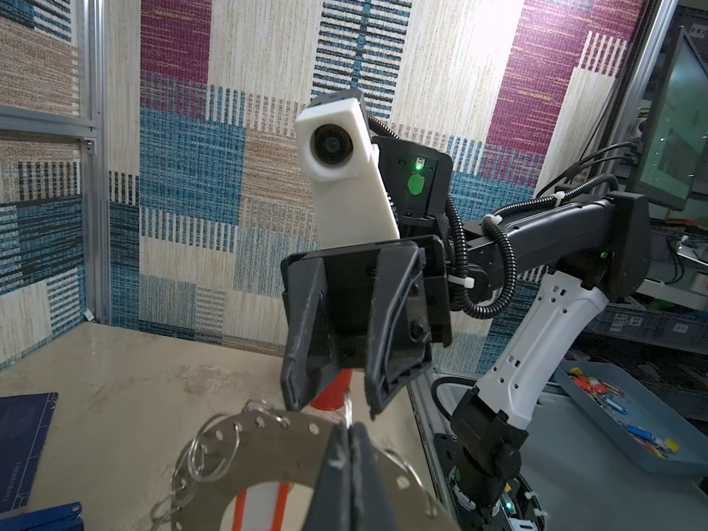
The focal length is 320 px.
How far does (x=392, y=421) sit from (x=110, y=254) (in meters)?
0.69

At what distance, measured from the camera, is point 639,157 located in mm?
509

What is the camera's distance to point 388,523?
0.06 meters

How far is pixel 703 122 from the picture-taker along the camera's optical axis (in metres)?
0.61

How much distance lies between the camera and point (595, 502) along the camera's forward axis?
0.52 meters

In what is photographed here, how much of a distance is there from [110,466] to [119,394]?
0.14 meters

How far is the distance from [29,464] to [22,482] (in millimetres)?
26

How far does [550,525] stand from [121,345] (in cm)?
79.0

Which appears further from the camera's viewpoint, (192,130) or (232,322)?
(232,322)

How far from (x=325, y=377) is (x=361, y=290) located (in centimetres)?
5.0

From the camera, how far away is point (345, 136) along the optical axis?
0.15 metres

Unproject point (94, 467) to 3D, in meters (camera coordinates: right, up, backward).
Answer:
(-0.334, -0.243, -0.404)

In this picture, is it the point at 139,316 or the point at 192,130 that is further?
the point at 139,316

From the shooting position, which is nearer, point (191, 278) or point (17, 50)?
point (17, 50)

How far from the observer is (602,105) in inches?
24.86

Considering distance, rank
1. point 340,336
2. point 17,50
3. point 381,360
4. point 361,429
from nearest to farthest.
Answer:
1. point 361,429
2. point 381,360
3. point 340,336
4. point 17,50

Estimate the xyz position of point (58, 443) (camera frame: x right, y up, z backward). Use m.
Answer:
(-0.399, -0.225, -0.422)

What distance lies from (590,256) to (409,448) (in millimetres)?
389

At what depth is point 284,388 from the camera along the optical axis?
0.392ft

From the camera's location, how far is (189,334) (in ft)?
2.49

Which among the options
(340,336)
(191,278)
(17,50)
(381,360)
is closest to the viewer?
(381,360)

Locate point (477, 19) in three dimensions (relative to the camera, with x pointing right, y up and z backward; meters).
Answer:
(0.228, 0.425, -0.575)

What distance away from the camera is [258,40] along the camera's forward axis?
578 millimetres
